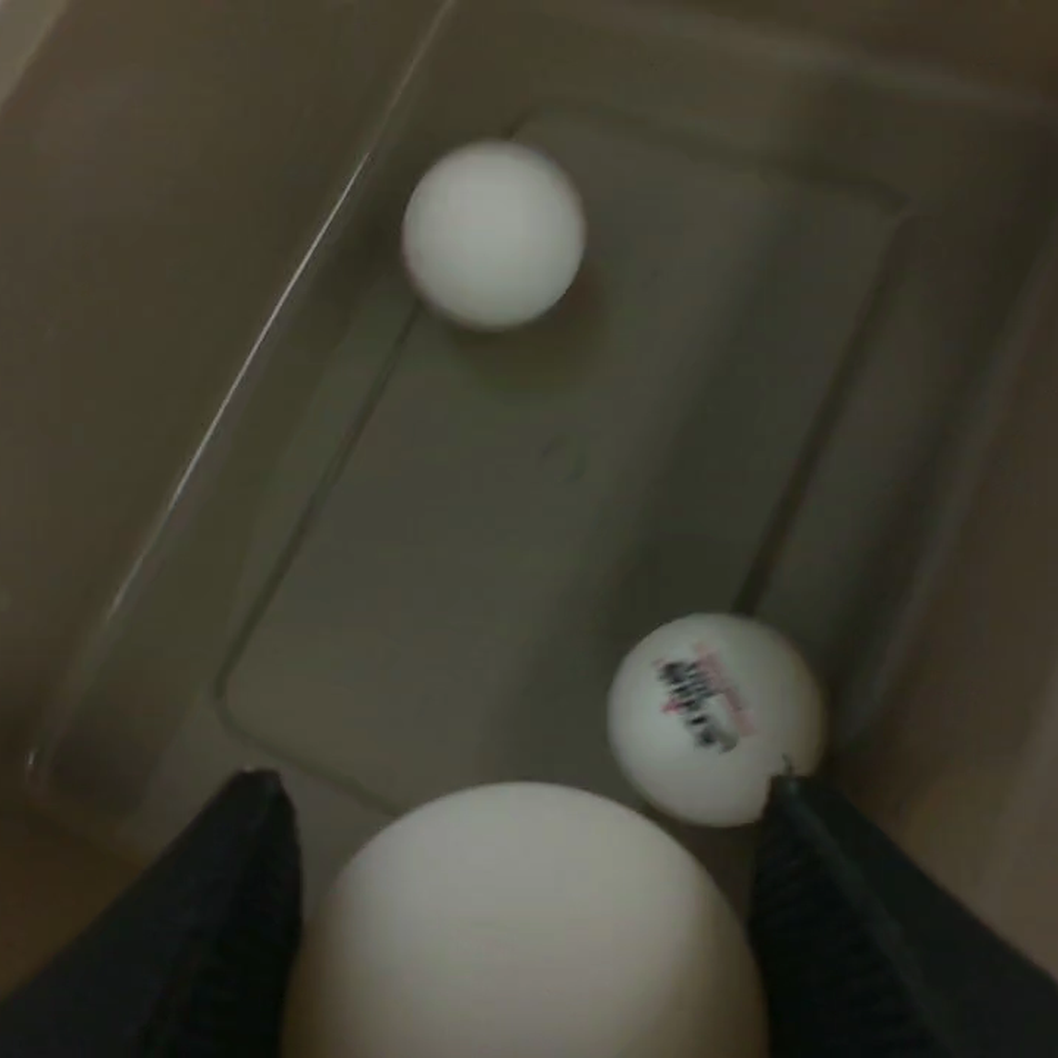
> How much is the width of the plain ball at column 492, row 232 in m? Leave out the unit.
0.041
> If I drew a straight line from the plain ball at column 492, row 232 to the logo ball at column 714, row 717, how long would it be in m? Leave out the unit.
0.117
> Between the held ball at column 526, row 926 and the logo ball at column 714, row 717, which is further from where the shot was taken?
logo ball
